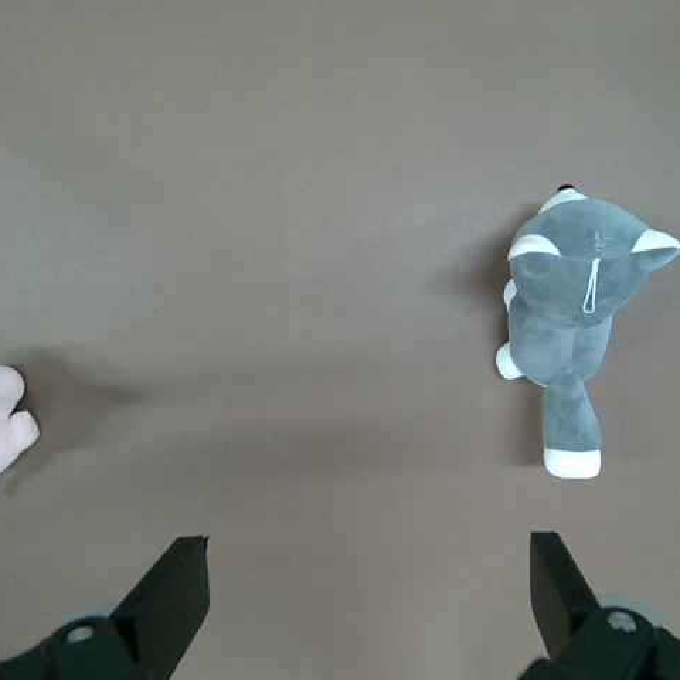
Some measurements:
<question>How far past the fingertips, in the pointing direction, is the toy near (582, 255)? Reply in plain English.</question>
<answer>Along the tool axis, the toy near (582, 255) sits beyond the tool tip by 29.3 centimeters.</answer>
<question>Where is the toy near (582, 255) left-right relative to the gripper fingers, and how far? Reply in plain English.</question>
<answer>Measured sideways from the fingers, the position of the toy near (582, 255) is 15.7 centimeters to the right.</answer>
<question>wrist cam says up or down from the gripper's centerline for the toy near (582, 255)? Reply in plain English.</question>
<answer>In this camera frame, the fingers aim at the toy near (582, 255) once they move up.</answer>
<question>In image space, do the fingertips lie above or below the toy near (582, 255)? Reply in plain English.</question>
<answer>The fingertips appear below the toy near (582, 255) in the shot.</answer>
